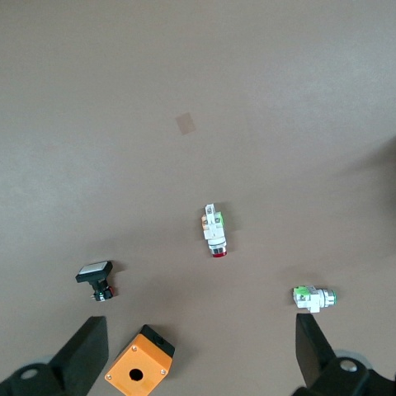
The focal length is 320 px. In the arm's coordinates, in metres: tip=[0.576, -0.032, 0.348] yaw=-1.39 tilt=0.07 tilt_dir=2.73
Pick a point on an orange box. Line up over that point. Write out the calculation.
Orange box: at (140, 364)
Where the gripper would land: (225, 208)
Error right in the image: about -0.134 m
Error up in the image: about -0.233 m
Image right, in the arm's axes = (cos(yaw), sin(yaw)) = (cos(-1.39), sin(-1.39)) = (0.180, -0.984)
Image up, in the arm's axes = (-sin(yaw), cos(yaw)) = (0.984, 0.180)
Move = error right * image right + error up * image up = -0.134 * (0.180, -0.984) + (-0.233) * (0.984, 0.180) = (-0.253, 0.090) m
Goal = tip + move = (0.576, -0.032) + (-0.253, 0.090) = (0.323, 0.058) m
Length of the move = sqrt((-0.253)^2 + 0.090^2) = 0.269 m
Lined up already (within 0.02 m)? 0.269 >= 0.02, so no
